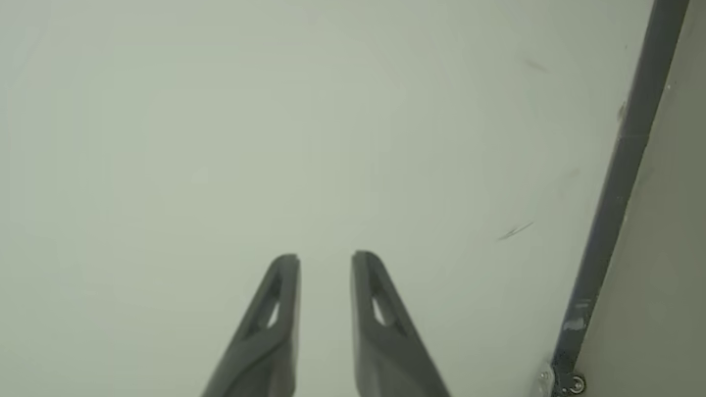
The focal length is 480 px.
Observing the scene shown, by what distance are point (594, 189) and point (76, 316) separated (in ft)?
2.980

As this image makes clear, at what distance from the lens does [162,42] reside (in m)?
0.662

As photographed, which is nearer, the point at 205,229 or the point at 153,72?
the point at 153,72

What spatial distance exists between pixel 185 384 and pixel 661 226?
2.859 ft

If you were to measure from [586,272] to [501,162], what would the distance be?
0.281 meters

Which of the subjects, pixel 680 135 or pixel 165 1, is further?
pixel 680 135

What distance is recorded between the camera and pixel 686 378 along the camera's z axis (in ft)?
2.272

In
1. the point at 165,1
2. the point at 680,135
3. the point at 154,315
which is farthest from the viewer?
the point at 154,315

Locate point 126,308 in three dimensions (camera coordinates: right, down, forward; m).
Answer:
(-0.409, 0.193, 0.830)

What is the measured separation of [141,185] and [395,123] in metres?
0.392

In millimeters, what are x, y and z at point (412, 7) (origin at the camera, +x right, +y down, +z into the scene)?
(73, -237, 682)

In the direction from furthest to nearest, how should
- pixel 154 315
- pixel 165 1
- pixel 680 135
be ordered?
pixel 154 315 → pixel 680 135 → pixel 165 1

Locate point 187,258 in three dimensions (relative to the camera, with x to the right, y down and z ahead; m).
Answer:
(-0.278, 0.098, 0.802)

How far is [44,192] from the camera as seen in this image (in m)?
0.724

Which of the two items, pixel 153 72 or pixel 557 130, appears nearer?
pixel 153 72

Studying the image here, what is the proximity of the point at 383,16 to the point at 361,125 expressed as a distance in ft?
0.463

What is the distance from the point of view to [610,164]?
80.7 centimetres

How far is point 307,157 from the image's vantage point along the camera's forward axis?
750mm

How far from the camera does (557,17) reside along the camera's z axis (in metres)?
0.709

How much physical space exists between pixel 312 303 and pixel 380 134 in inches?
12.52

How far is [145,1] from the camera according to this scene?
2.098 ft

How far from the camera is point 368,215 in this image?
80.1 cm

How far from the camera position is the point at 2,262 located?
2.495 ft
